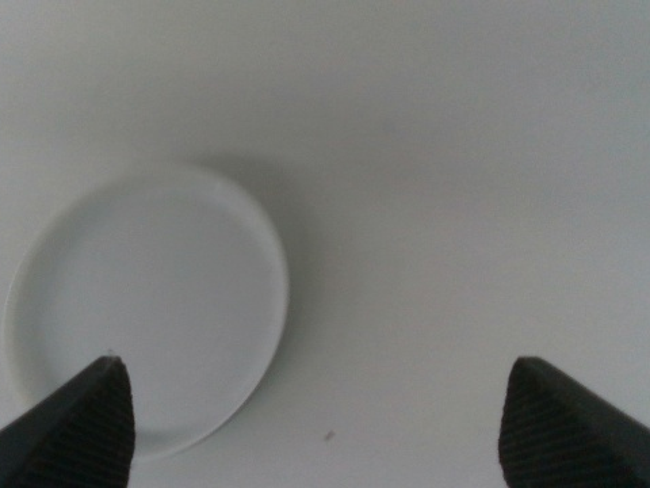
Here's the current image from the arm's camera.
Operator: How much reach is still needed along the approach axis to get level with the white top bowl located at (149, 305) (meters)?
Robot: Measured along the approach axis, the fingertips are short of the white top bowl located at (149, 305) by 0.28 meters.
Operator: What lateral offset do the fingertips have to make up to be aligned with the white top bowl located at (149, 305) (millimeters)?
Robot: The sideways correction needed to align the end effector with the white top bowl located at (149, 305) is 101 millimeters to the left.
